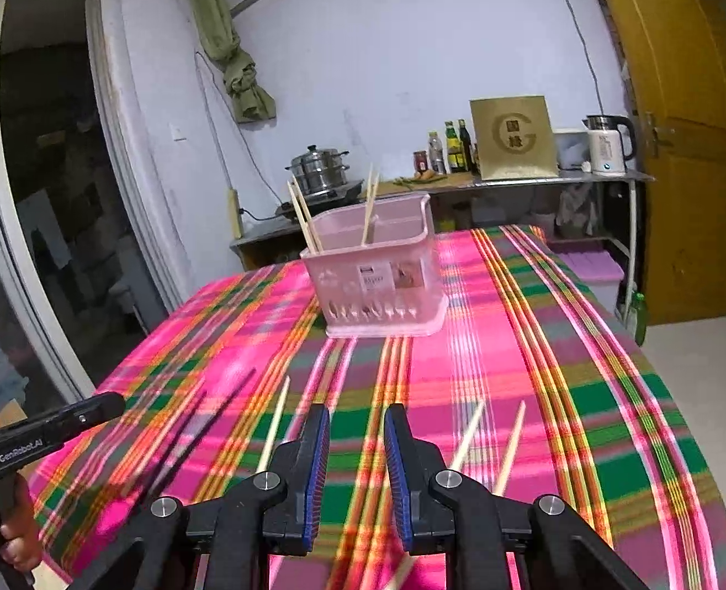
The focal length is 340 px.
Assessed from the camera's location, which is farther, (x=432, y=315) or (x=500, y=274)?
(x=500, y=274)

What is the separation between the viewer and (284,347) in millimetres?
427

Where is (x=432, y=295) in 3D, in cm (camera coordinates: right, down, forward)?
(7.6, 0.0, 36.8)

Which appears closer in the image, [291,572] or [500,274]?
[291,572]

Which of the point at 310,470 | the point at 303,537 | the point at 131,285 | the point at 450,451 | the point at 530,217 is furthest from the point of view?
the point at 131,285

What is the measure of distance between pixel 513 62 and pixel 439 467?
5.861 feet

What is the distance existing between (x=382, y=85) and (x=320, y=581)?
179.8cm

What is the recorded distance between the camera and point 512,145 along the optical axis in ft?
3.46

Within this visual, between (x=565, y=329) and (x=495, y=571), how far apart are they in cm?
32.5

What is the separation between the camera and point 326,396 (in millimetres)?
318

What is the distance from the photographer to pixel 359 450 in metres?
0.24

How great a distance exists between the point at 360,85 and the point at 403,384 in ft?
5.41

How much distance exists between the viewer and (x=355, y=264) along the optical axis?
1.203ft

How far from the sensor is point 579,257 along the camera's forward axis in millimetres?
1321

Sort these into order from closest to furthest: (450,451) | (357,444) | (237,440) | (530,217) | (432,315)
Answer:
(450,451) → (357,444) → (237,440) → (432,315) → (530,217)

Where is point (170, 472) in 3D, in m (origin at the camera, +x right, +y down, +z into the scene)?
(-0.187, 0.167, 0.256)

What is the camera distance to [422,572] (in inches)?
5.64

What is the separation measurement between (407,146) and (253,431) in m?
1.58

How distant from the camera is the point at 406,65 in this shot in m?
1.38

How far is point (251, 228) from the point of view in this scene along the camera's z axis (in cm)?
162.2

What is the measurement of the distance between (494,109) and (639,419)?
1.15 meters

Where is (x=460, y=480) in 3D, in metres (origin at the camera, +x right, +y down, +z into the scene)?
(0.025, 0.046, 0.074)

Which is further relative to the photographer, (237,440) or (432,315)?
(432,315)
